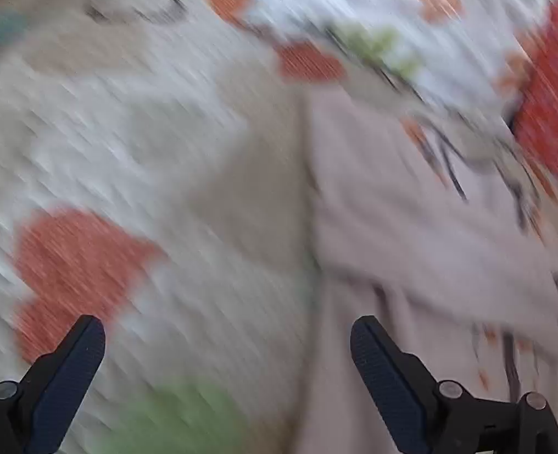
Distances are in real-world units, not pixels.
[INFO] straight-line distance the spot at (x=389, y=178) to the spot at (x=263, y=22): 216 mm
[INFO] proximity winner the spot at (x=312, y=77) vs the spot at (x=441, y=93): the spot at (x=312, y=77)
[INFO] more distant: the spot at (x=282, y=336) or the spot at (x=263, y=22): the spot at (x=263, y=22)
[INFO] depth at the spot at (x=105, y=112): 208 mm
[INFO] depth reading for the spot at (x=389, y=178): 294 mm
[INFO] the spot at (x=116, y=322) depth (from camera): 147 mm
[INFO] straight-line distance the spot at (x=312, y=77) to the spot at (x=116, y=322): 292 mm
